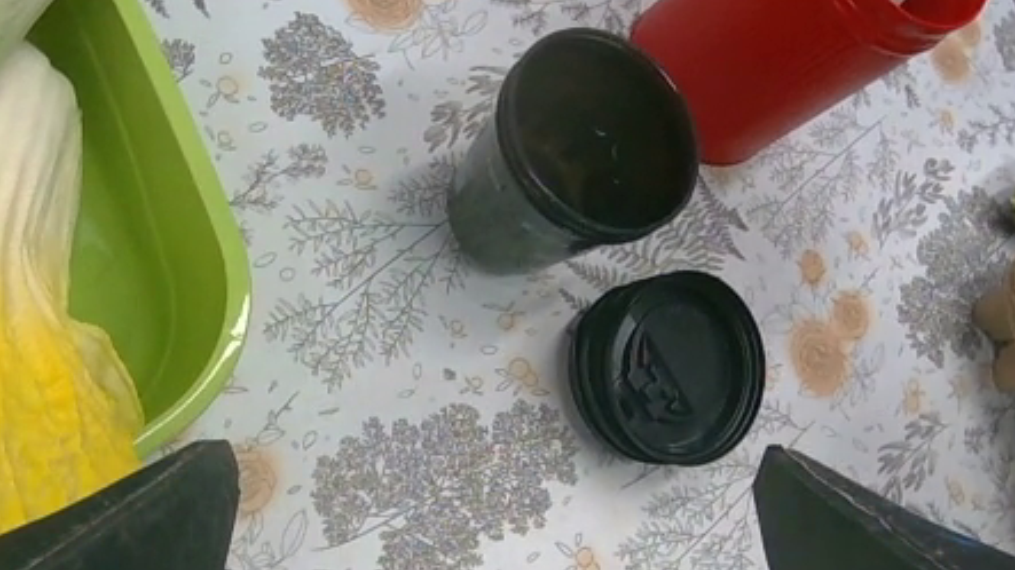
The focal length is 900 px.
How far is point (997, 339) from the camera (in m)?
0.596
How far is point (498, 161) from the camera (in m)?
0.354
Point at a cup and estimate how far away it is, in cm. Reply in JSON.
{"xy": [580, 161], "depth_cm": 41.4}
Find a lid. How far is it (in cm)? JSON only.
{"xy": [667, 362], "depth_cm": 43.5}
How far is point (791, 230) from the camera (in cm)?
53.8
